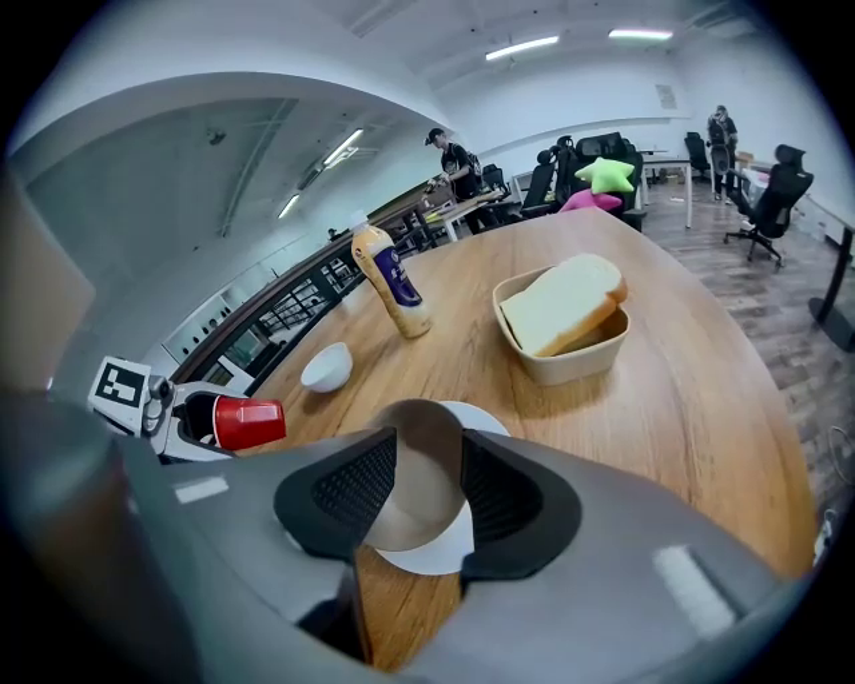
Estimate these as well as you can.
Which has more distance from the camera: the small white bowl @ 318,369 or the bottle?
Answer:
the small white bowl
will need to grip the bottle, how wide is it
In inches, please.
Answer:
2.1 inches
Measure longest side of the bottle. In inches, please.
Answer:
8.5 inches
